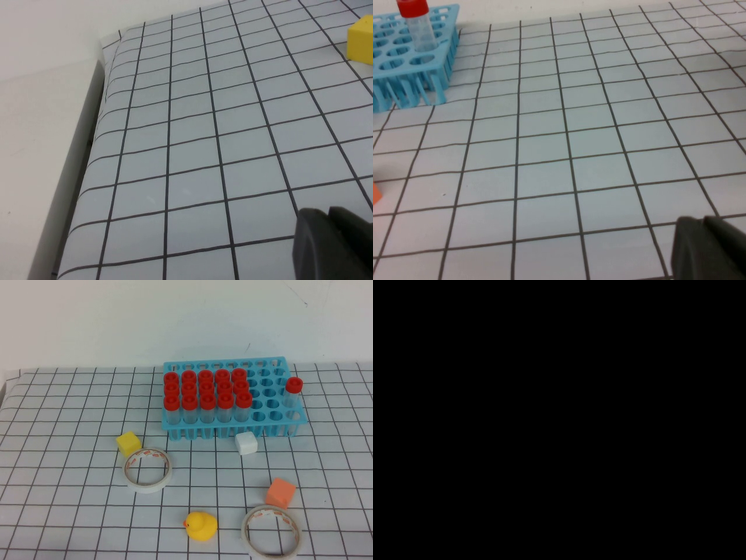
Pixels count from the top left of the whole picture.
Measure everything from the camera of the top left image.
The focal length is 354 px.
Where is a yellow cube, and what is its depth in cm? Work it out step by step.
Position in the image: (361, 40)
Endpoints: (360, 19), (360, 61)
Span in the image = 61 − 19 = 42 px
Actual span ≈ 4.1 cm
Distance = focal length × actual span / span in the image = 354 × 4.1 / 42 = 34.6 cm
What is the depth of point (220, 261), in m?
0.23
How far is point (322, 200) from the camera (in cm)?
25.1
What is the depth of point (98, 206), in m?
0.30
